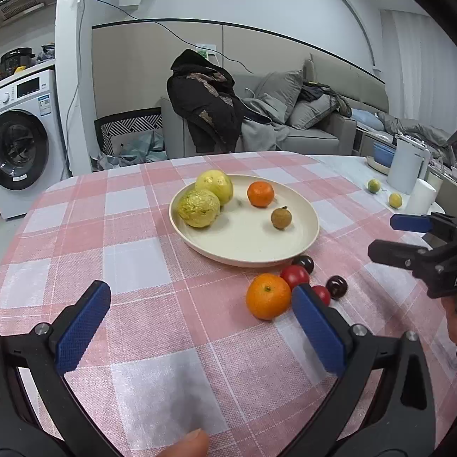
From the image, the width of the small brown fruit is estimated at three centimetres.
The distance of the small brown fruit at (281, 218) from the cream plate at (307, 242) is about five centimetres.
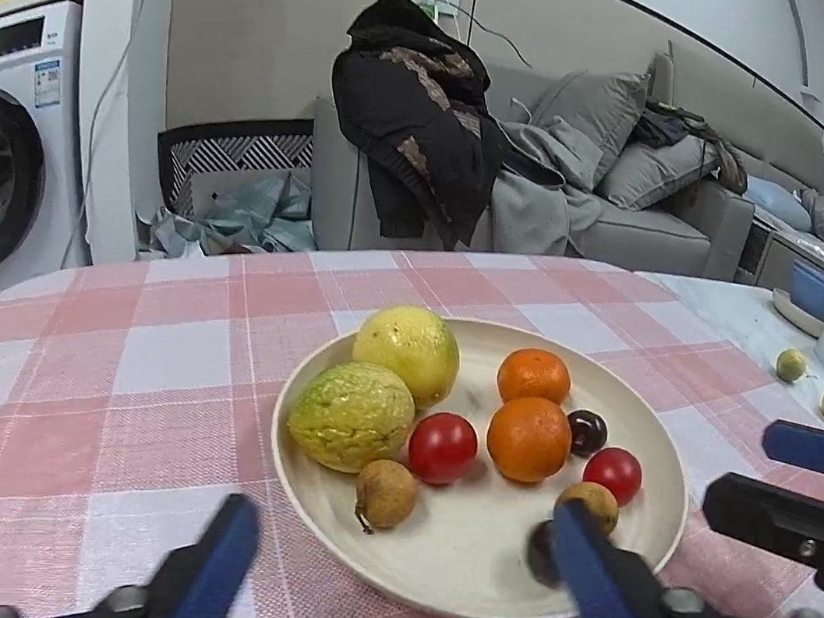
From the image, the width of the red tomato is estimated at three centimetres.
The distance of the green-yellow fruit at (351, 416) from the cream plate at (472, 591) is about eight centimetres.
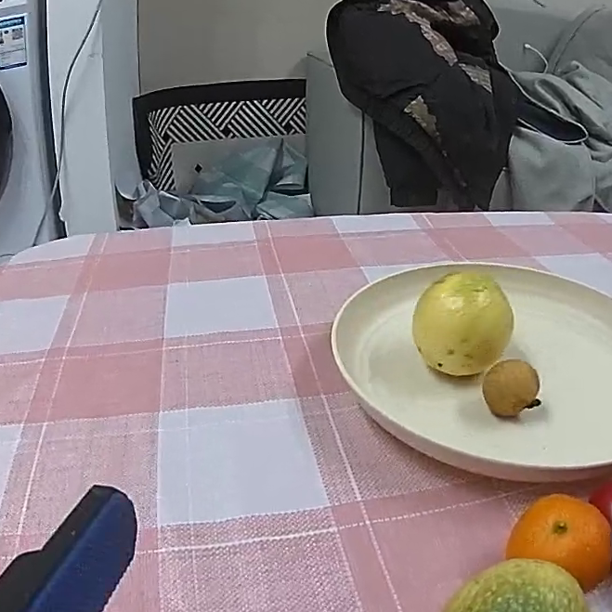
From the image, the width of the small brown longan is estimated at three centimetres.
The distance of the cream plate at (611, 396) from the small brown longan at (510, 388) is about seven centimetres.
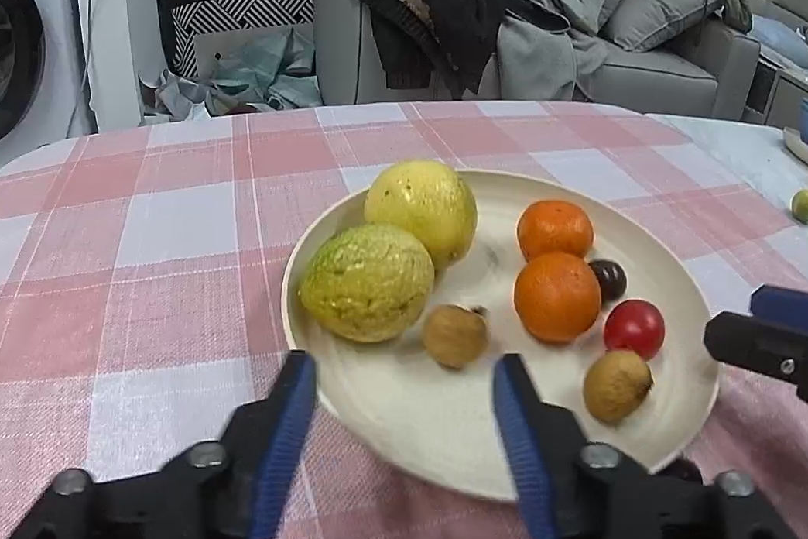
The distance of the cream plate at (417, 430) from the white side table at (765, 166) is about eighty-three centimetres.
